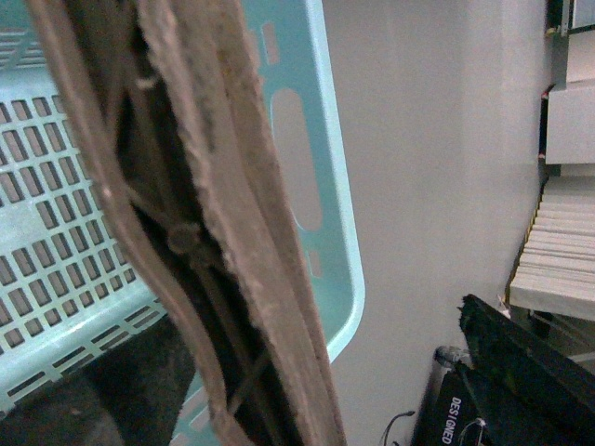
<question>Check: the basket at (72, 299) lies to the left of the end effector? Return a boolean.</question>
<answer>True</answer>
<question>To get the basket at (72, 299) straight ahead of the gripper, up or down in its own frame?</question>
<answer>Down</answer>
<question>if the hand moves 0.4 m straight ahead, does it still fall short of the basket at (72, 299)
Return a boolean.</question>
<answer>False</answer>
